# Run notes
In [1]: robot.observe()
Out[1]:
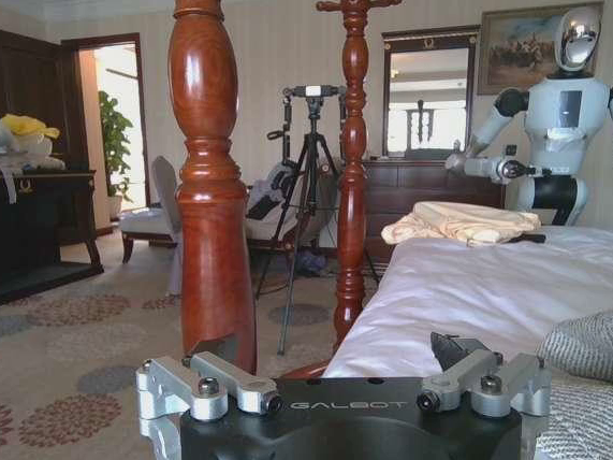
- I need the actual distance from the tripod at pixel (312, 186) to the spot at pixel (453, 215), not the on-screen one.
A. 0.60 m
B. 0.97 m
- B.
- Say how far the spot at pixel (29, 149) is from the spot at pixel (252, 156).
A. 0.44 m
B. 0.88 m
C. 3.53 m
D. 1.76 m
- D.
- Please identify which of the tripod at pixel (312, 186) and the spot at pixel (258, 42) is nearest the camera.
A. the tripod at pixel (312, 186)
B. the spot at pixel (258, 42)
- A.
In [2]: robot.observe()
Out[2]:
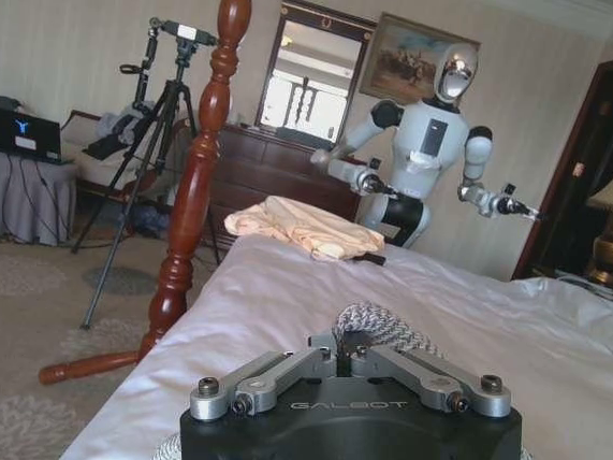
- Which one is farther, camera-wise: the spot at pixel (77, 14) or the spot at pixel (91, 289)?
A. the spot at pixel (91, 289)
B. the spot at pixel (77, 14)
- B.
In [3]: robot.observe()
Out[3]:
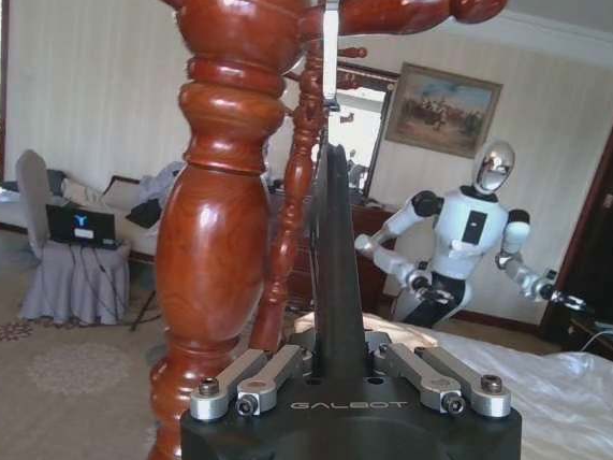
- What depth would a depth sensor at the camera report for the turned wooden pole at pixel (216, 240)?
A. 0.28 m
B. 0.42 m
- A.
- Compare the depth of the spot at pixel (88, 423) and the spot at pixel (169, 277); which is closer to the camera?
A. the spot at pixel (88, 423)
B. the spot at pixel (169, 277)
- B.
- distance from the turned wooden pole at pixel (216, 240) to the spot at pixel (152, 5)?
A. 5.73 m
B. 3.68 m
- B.
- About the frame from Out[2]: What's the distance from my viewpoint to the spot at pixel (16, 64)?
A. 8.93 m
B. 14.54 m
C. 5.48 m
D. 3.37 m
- D.
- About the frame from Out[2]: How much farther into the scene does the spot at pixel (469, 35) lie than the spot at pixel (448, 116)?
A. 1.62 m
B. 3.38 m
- A.
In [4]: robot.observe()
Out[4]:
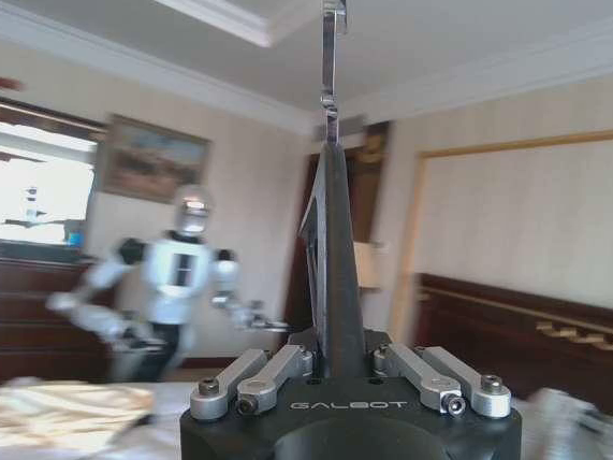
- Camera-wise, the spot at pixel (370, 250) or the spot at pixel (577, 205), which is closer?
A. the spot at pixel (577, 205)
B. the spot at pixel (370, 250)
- A.
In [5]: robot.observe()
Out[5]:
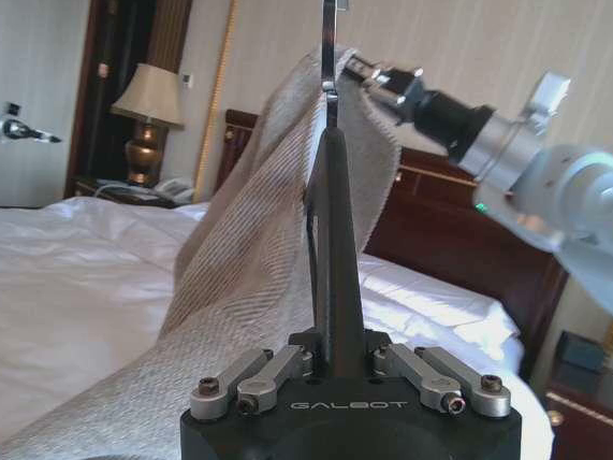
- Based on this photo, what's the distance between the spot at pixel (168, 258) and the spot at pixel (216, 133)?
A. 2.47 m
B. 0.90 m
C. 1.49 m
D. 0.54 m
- C.
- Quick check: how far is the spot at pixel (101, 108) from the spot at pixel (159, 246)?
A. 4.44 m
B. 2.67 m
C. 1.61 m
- B.
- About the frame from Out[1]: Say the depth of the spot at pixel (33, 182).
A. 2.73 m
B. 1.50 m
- A.
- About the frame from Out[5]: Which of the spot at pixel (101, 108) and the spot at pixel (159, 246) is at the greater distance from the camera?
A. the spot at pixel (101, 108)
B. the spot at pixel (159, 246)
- A.
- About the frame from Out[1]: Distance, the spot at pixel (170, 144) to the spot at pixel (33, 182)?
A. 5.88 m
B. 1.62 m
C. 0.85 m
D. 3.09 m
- B.
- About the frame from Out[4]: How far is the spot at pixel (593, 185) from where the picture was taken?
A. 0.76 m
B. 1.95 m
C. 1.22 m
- B.
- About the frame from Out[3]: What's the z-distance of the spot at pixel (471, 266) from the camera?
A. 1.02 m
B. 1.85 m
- B.
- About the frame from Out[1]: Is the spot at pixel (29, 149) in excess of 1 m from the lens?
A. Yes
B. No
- A.
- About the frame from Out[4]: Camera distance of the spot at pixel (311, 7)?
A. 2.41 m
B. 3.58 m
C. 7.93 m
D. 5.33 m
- A.
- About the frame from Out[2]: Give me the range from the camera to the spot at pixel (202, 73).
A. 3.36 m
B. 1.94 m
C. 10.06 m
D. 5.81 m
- A.
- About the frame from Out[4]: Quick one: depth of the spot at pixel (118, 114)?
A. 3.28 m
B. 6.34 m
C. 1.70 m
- A.
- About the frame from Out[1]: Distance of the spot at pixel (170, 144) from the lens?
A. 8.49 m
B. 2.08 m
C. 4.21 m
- C.
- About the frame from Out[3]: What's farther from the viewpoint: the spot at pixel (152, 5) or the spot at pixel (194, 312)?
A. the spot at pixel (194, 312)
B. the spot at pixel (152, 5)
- B.
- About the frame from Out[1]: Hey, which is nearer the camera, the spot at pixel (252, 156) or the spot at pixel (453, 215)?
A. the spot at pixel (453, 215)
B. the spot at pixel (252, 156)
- A.
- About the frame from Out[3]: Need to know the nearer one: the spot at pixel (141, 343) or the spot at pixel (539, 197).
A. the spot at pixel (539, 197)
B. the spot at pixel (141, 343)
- B.
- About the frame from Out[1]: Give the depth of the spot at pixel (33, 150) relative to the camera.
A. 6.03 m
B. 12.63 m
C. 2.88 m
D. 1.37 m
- C.
